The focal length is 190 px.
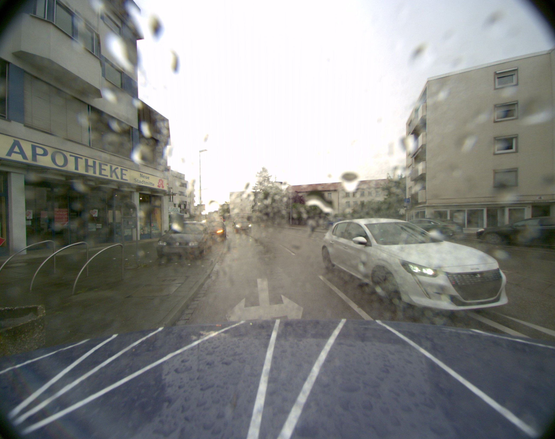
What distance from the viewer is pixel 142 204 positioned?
14.2m

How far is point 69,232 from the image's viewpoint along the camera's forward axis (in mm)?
12145

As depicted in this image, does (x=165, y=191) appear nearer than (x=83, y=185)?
No

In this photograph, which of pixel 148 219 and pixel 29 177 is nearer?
pixel 29 177

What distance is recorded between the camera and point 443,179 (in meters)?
17.9

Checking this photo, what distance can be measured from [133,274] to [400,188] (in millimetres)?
36560

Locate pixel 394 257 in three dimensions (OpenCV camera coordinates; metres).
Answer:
(1.99, 0.62, 3.33)

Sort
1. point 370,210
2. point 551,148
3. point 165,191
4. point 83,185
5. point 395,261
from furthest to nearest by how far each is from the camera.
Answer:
point 370,210, point 551,148, point 165,191, point 83,185, point 395,261

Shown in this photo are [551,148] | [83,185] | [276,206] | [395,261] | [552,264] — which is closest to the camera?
[395,261]

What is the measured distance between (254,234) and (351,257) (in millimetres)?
15537

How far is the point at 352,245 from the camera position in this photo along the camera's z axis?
13.2 feet

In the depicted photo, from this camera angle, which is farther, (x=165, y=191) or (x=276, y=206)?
(x=276, y=206)

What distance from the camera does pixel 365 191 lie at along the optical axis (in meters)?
52.5

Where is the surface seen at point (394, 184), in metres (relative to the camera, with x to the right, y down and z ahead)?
(19.95, -6.33, 33.42)

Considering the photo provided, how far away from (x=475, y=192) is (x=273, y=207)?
40818mm

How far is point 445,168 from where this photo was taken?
58.6 feet

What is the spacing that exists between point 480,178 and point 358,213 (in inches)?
760

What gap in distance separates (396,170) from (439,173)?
1686 cm

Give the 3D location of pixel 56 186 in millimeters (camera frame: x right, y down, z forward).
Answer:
(-10560, -1668, 9262)

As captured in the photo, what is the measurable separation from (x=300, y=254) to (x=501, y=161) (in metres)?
20.4

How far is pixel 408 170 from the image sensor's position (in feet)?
86.7

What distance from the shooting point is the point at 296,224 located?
4091 centimetres

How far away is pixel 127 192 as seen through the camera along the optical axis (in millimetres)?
11532
